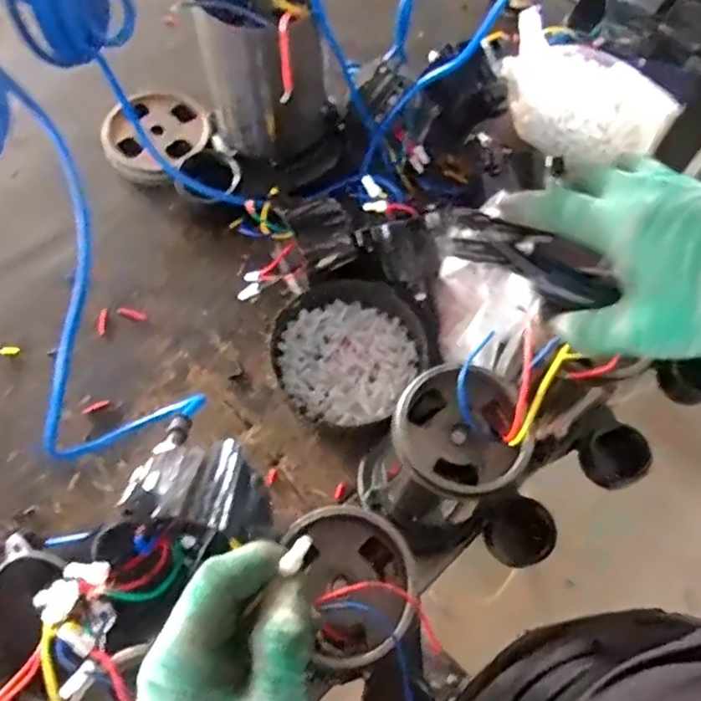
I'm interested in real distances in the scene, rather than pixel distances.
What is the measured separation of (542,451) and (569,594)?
80.0 centimetres

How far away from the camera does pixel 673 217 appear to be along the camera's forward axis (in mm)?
322

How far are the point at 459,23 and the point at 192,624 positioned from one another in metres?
1.049

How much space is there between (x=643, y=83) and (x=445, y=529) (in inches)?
21.23

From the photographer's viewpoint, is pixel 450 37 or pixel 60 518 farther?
pixel 450 37

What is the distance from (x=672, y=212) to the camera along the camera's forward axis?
323 mm

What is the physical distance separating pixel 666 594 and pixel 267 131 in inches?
42.82

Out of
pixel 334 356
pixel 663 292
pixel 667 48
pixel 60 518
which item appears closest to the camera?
pixel 663 292

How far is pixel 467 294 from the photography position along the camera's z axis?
59.9 centimetres

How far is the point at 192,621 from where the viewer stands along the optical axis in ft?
0.912

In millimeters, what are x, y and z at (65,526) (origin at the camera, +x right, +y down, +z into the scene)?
(-243, 150, 544)

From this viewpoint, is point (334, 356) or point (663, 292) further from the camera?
point (334, 356)

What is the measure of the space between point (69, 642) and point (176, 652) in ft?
0.356

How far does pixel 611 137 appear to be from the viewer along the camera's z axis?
2.261 ft

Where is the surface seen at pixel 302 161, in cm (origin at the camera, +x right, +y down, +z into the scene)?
(-5.1, -20.2, 67.9)

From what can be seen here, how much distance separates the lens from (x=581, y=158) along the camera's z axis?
688 millimetres

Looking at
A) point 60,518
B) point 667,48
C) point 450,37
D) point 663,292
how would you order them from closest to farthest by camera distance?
point 663,292
point 60,518
point 667,48
point 450,37

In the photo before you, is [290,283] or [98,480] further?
[290,283]

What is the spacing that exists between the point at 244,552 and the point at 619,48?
0.732 m

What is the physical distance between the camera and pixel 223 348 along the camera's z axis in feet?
2.070

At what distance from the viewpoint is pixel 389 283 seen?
0.607 m

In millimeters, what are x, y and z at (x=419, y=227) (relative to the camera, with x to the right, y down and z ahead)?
(64, -114, 590)

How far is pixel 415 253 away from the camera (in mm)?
600
